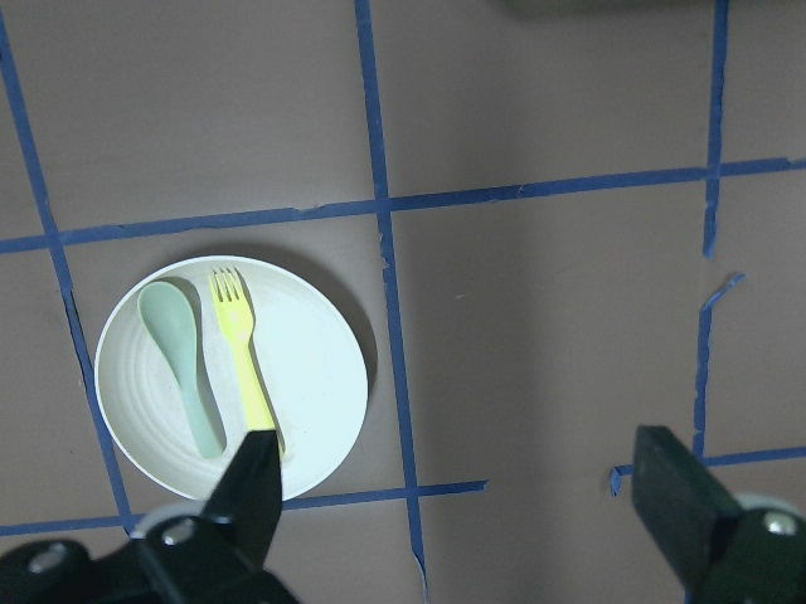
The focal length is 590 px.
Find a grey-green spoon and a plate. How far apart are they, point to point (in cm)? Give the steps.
Grey-green spoon: pixel (166, 313), depth: about 44.2 cm
Plate: pixel (309, 357), depth: about 45.3 cm
Offset in the image plane: about 11.0 cm
Depth offset = 45.3 - 44.2 = 1.1 cm
Total distance = sqrt(offset in the image plane^2 + depth offset^2) = sqrt(11.0^2 + 1.1^2) = 11.1 cm
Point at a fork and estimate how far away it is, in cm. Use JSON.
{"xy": [233, 311], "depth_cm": 43.2}
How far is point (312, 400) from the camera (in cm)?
46.2
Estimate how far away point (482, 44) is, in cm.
39.6
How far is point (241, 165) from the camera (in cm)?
41.4
